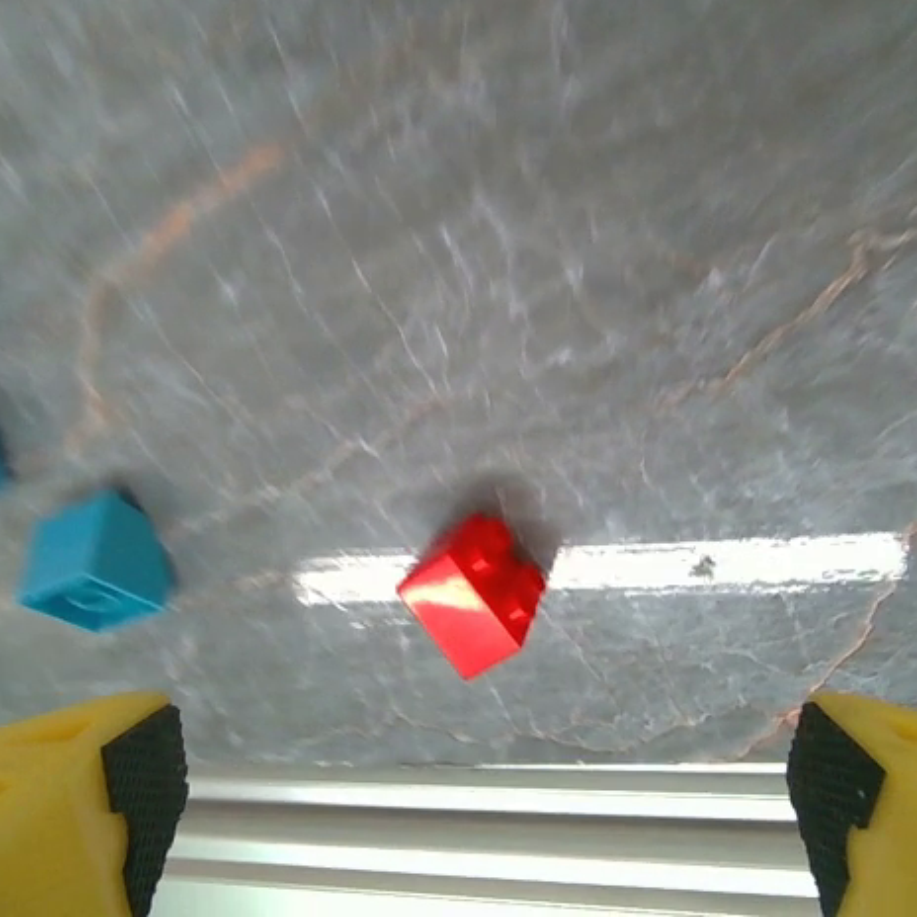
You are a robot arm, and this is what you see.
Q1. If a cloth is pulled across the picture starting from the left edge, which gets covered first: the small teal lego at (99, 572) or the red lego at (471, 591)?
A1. The small teal lego.

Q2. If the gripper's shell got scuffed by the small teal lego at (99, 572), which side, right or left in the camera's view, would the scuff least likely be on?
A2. Right.

